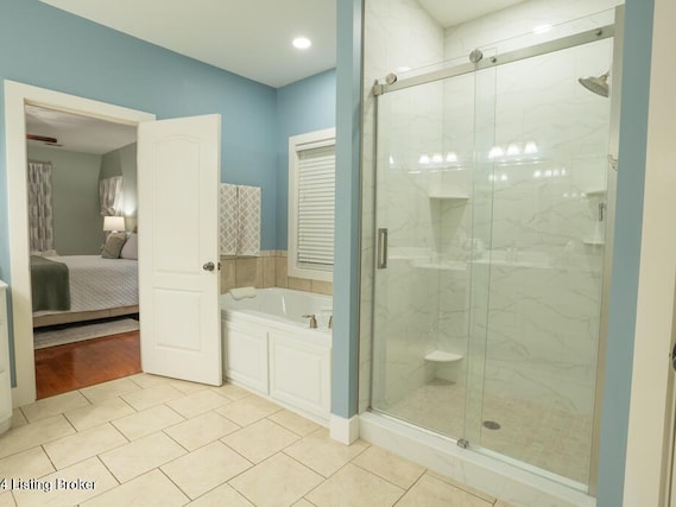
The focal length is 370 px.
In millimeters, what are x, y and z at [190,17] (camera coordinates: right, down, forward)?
(-1065, -1711, 2681)

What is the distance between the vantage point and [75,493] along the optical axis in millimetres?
1705

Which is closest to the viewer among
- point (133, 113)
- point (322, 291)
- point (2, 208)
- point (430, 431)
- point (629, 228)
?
point (629, 228)

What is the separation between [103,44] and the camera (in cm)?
279

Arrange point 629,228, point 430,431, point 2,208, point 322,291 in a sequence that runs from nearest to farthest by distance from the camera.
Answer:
point 629,228 → point 430,431 → point 2,208 → point 322,291

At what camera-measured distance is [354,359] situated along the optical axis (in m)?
2.15

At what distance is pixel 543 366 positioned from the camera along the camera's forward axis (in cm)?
243

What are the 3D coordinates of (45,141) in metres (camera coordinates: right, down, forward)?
(-4.98, -1.90, 6.35)

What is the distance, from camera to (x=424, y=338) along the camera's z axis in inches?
106

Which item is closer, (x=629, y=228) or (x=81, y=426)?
(x=629, y=228)

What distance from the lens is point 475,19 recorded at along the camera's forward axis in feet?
9.13

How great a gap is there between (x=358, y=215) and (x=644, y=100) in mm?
1317

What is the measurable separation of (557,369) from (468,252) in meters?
0.93

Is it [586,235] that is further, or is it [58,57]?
[58,57]

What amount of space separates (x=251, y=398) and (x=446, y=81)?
8.67 ft

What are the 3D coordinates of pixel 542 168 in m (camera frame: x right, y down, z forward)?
(1.35, -0.56, 2.42)

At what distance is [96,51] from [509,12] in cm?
303

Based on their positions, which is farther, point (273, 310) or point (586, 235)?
point (273, 310)

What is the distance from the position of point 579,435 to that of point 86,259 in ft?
20.9

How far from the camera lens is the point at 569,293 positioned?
2290mm

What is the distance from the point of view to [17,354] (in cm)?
251

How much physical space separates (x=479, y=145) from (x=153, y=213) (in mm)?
2497

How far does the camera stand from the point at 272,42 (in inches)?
119
